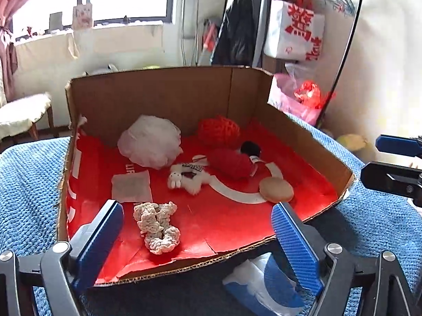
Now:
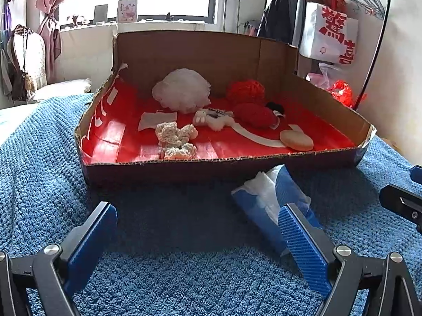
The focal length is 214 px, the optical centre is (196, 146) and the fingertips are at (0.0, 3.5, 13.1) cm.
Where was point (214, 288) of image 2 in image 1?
out of view
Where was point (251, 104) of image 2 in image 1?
[226, 150]
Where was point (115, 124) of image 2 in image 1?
[87, 204]
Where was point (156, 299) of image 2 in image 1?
out of view
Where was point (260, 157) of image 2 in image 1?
[247, 248]
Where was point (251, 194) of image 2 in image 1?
[242, 285]
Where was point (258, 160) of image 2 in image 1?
[245, 251]
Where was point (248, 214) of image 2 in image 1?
[240, 301]
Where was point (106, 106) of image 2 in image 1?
[73, 183]
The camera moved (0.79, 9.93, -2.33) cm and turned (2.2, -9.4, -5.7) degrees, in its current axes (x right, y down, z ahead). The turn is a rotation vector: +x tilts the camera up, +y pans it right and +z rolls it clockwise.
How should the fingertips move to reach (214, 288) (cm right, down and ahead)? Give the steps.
In image 1: out of view, so can't triangulate
Estimated depth ≈ 12.3 cm
Right of the camera ≈ 1.3 cm
Down from the camera ≈ 9.7 cm
From the fingertips = (right, down, depth) − fingertips = (1.3, 9.7, 12.3) − (0.0, 3.5, 13.1) = (1.3, 6.2, -0.8) cm
Is that point where the fingertips would close? no
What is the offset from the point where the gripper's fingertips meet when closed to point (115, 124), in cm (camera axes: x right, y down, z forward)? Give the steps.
In image 1: (87, 204)
Lens distortion: too large to triangulate
Estimated depth ≈ 26.5 cm
Right of the camera ≈ -10.5 cm
Down from the camera ≈ -2.9 cm
From the fingertips = (right, down, depth) − fingertips = (-10.5, -2.9, 26.5) − (0.0, 3.5, 13.1) = (-10.5, -6.4, 13.4) cm
Is that point where the fingertips would close? no
